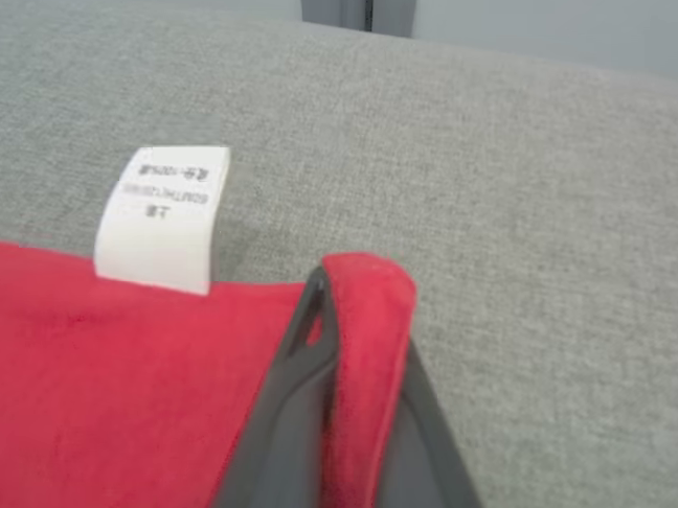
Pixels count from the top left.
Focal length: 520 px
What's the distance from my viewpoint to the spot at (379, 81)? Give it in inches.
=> About 7.5 inches
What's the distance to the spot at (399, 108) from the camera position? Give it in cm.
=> About 18.1 centimetres
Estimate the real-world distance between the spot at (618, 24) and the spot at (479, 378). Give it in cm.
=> About 45.5 centimetres
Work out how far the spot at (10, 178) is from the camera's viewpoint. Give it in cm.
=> About 15.4 centimetres
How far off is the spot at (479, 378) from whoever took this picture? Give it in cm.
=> About 11.8 centimetres
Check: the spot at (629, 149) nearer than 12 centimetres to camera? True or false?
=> False
